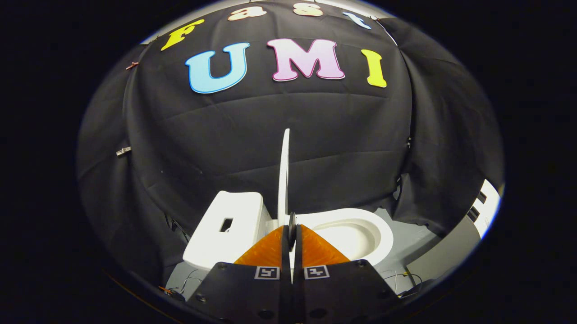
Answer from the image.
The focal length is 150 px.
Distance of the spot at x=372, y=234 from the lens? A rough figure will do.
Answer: Roughly 0.50 meters from the viewpoint.
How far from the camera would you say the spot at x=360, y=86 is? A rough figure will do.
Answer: Somewhere near 0.63 meters.
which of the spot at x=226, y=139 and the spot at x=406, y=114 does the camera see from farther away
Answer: Farther: the spot at x=406, y=114
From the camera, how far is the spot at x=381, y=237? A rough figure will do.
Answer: Estimated at 0.43 meters.
